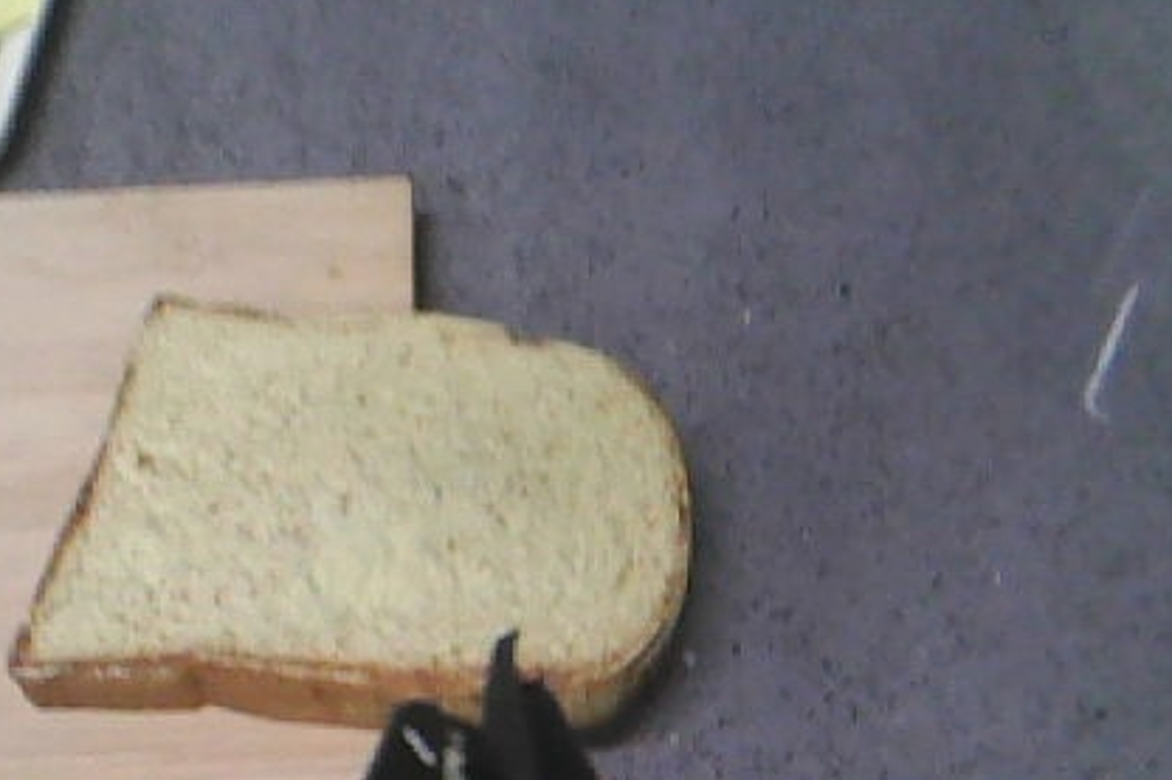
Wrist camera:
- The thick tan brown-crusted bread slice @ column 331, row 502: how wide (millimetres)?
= 140
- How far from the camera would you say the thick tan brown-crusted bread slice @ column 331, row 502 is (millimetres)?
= 319
